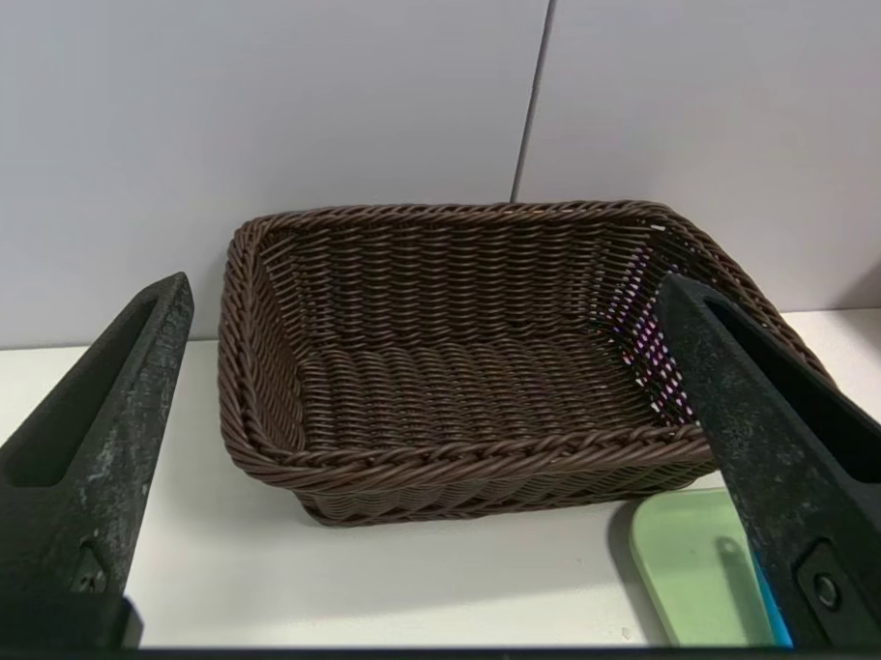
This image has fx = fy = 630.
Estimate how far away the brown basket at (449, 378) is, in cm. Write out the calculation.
Real span ≈ 19.0 cm
Edge pixels: (517, 204), (524, 509)
Apparent span = √((524 - 517)² + (509 - 204)²) = 305 px
Distance = focal length × real span / apparent span = 630 × 19.0 / 305 = 39.2 cm
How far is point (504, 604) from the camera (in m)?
0.316
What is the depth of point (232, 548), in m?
0.337
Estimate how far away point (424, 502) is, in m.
0.330
